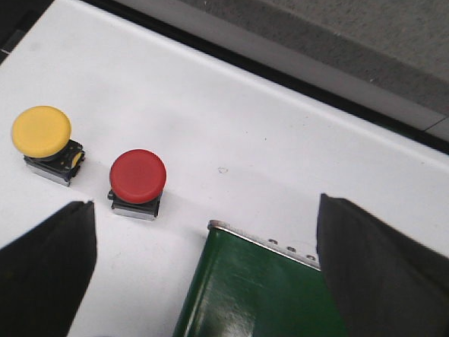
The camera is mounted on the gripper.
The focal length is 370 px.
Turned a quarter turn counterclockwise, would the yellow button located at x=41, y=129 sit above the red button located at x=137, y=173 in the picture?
no

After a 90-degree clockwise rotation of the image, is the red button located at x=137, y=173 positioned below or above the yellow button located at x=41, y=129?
below

